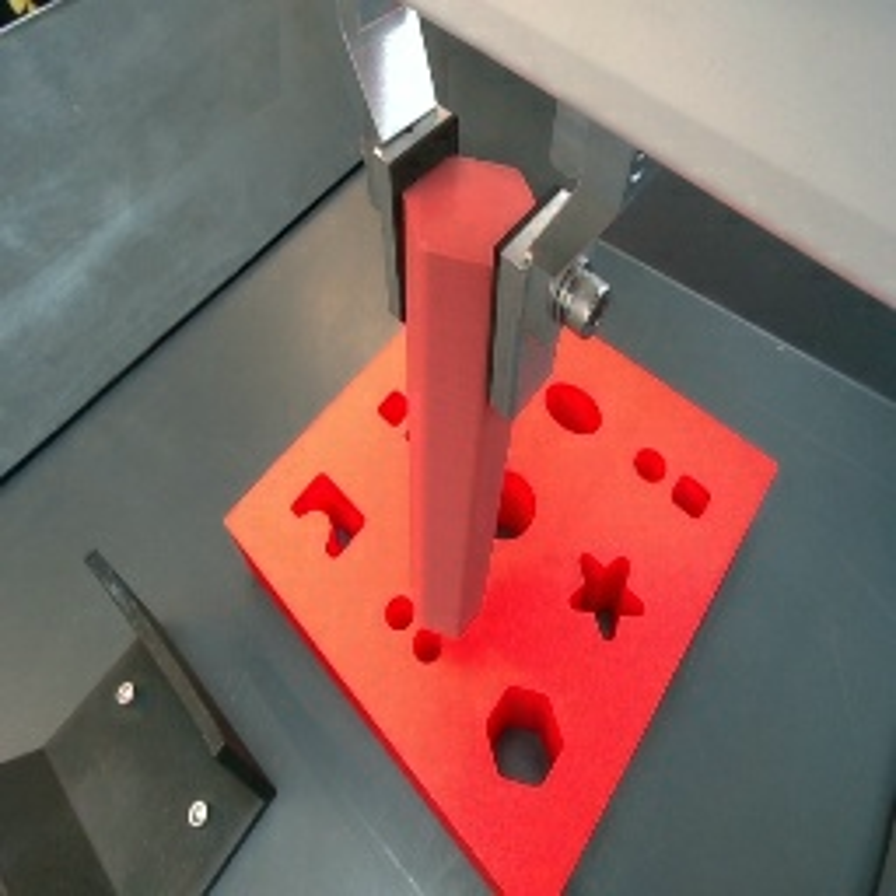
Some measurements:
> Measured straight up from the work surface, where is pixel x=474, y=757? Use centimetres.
4.9 cm
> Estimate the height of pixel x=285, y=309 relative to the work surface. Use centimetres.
0.0 cm
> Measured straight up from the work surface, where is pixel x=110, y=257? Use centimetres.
4.7 cm
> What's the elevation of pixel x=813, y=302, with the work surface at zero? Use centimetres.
3.0 cm
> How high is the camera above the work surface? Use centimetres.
31.5 cm
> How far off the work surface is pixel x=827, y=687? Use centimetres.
0.0 cm
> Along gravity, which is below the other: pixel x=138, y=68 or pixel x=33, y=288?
Pixel x=33, y=288
